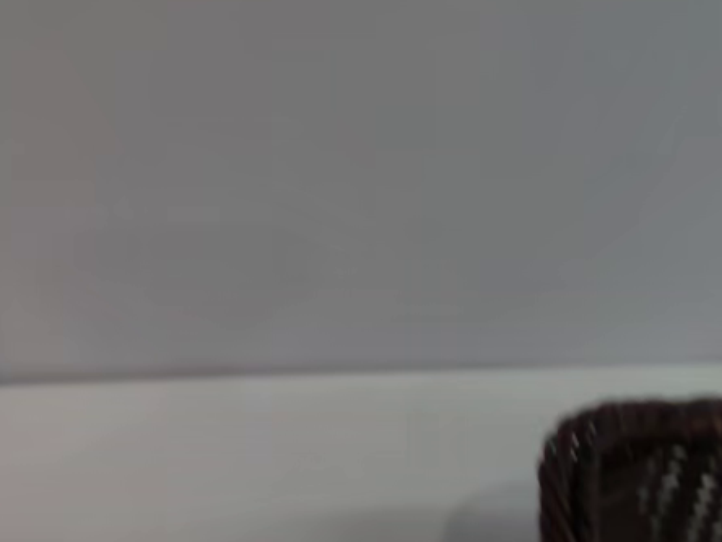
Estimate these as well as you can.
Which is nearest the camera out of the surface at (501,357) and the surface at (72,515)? the surface at (72,515)
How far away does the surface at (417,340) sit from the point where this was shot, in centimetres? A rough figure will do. 53 cm
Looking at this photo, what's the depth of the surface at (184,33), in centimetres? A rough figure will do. 38 cm
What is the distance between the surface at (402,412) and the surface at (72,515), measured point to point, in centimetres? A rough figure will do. 17 cm
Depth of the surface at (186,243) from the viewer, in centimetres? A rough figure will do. 46 cm
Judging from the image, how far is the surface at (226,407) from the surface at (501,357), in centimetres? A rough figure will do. 15 cm
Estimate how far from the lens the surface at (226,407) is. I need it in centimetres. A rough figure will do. 52 cm
